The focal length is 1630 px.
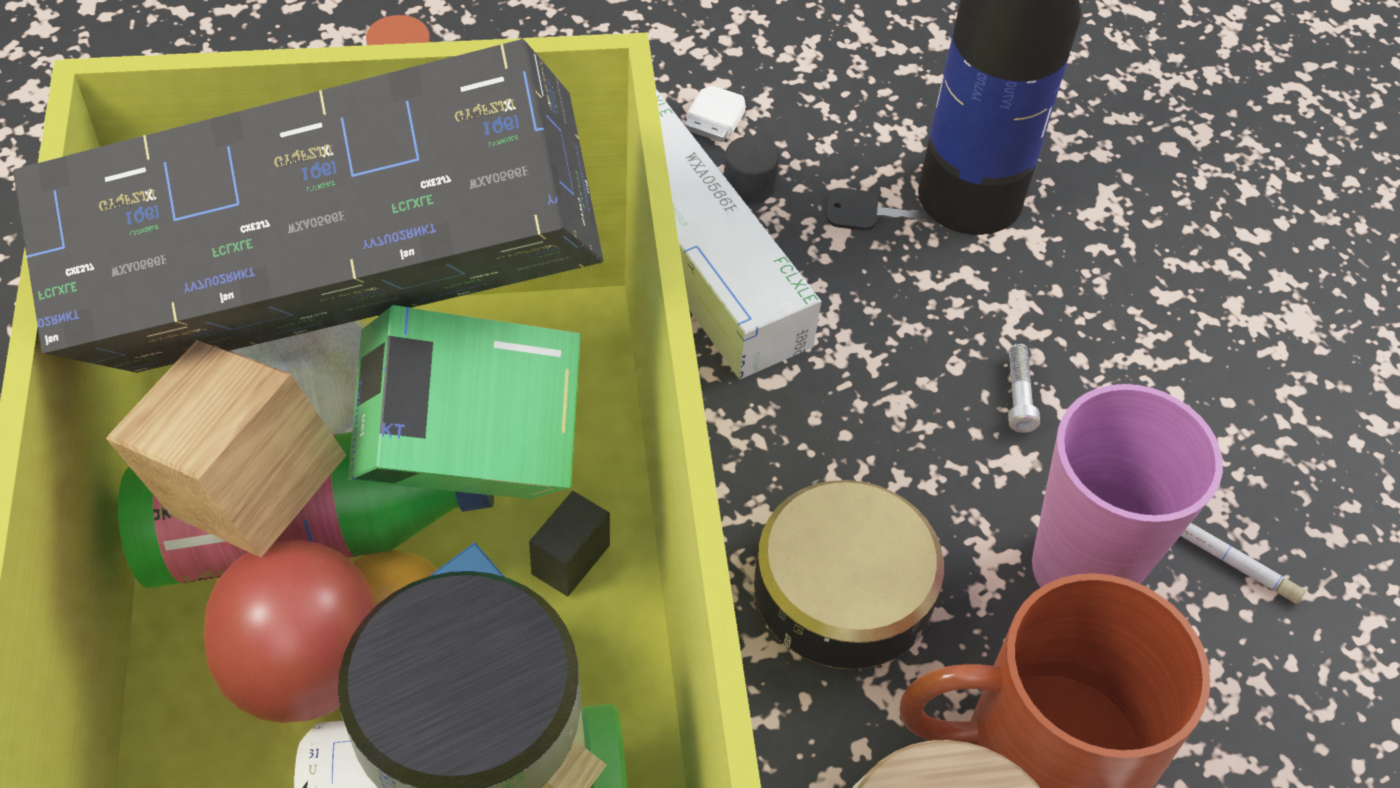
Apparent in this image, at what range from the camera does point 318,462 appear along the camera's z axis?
0.646 metres

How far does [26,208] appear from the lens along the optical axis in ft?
2.046

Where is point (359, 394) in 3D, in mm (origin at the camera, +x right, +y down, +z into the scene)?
(-140, 0, 669)

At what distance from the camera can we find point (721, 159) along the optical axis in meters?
0.930

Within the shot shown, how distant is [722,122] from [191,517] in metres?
0.414

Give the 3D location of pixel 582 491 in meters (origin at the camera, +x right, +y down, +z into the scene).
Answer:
(-0.057, 0.047, 0.790)

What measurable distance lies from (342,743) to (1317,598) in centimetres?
45.9

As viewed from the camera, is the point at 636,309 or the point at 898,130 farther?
the point at 898,130

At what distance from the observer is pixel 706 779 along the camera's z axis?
0.612 metres

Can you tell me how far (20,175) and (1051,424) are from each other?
1.627 ft

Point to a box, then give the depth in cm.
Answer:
(309, 212), 60.6 cm

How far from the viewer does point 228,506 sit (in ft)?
2.009

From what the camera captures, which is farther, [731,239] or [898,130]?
[898,130]

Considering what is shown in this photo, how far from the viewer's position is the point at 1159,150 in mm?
951

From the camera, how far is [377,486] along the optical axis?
26.95 inches

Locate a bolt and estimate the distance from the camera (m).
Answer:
(1021, 392), 0.827 m

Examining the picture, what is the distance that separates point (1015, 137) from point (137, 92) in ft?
1.413

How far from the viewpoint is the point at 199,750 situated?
2.308 ft
